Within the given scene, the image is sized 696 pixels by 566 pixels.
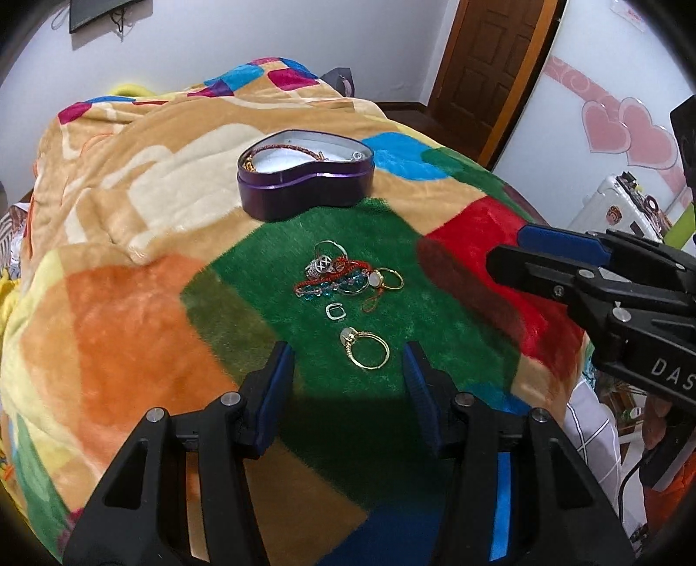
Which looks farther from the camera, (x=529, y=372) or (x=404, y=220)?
(x=404, y=220)

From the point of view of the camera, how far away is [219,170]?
0.214 m

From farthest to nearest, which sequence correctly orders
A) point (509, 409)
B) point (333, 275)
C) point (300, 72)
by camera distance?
1. point (300, 72)
2. point (333, 275)
3. point (509, 409)

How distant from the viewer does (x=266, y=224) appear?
0.175m

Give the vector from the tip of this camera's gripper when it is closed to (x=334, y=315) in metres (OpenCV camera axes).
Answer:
(-0.007, -0.017, 0.006)

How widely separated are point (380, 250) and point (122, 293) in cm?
16.3

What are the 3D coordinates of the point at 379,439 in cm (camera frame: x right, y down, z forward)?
(1.3, 6.7, 9.8)

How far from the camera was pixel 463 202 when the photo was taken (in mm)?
202

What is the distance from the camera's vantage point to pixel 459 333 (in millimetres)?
136

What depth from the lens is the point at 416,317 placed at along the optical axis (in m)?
0.141

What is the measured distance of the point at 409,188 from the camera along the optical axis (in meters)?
0.213

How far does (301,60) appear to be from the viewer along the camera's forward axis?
1.113m

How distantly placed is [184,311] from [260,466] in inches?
3.16

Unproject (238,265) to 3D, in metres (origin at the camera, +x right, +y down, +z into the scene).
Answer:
(-0.066, -0.009, 0.150)

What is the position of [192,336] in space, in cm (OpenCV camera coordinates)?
(-7.1, 2.5, 10.5)

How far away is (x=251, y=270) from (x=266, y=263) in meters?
0.010

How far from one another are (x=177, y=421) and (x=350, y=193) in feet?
0.550

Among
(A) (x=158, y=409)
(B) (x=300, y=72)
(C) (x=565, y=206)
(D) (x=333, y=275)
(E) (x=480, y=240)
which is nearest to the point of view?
(A) (x=158, y=409)

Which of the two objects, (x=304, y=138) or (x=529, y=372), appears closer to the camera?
(x=529, y=372)

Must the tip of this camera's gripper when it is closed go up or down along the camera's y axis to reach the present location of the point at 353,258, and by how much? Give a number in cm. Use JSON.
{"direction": "up", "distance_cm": 4.8}

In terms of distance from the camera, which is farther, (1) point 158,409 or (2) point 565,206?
(2) point 565,206

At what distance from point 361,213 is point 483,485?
17.4cm

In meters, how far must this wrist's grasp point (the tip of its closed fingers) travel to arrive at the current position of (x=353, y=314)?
0.019

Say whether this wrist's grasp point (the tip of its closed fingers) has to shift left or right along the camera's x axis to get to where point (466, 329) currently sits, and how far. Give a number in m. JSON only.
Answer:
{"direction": "right", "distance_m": 0.067}

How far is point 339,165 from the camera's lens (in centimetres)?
16.7

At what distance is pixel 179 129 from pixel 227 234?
190 mm

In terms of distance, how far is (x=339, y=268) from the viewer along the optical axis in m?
0.156
